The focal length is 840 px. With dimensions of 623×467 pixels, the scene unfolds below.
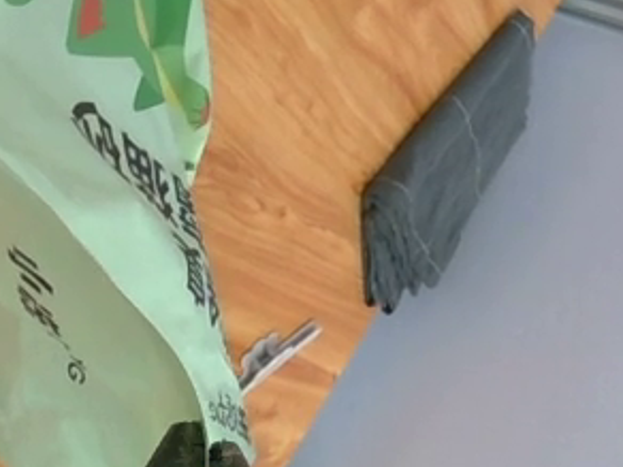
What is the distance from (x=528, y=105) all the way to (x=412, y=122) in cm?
23.5

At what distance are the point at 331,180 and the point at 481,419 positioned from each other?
0.330 meters

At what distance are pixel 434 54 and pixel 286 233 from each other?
7.89 inches

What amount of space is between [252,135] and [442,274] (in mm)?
370

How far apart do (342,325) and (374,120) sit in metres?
0.220

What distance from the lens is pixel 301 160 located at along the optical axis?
0.641 m

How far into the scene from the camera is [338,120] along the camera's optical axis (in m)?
0.660

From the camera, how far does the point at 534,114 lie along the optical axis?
93.8cm

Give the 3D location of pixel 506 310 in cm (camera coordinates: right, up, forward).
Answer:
(19.9, -8.1, 88.6)

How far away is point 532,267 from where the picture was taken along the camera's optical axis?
89.0 centimetres

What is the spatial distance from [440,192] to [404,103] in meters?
0.110

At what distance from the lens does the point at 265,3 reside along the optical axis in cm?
53.2

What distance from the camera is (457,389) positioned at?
88.0 cm

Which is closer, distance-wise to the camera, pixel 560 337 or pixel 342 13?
pixel 342 13

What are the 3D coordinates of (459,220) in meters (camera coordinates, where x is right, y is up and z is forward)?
(0.149, 0.011, 0.885)

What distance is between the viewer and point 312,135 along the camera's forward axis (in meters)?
0.638

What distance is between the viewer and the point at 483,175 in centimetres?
89.1

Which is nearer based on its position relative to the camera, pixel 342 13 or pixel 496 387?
pixel 342 13

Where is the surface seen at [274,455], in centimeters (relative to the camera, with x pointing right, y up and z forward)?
(-3.8, -22.7, 83.8)

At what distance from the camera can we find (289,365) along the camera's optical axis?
0.774 meters
